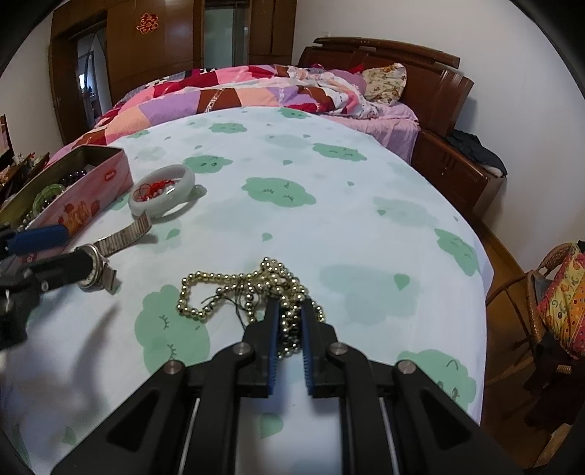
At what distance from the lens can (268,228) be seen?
171mm

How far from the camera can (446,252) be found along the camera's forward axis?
15.1cm

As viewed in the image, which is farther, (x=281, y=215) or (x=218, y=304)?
(x=281, y=215)

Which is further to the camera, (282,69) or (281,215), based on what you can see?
(282,69)

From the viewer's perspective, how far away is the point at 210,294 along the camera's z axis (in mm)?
131

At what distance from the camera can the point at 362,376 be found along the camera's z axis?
0.062 meters

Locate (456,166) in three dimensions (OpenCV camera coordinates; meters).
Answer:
(0.927, -0.447, 0.886)

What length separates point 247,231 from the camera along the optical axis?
0.554 feet

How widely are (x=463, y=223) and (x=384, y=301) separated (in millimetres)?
151

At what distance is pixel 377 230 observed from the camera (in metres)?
0.171

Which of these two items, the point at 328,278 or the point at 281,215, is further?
the point at 281,215

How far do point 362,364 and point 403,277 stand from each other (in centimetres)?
9.0

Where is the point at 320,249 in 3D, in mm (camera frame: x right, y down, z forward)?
(25, 0, 157)

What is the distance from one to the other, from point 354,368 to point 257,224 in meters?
0.131

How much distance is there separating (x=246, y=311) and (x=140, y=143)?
0.353 meters

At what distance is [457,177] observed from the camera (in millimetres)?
903

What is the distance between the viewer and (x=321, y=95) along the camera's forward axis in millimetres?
918
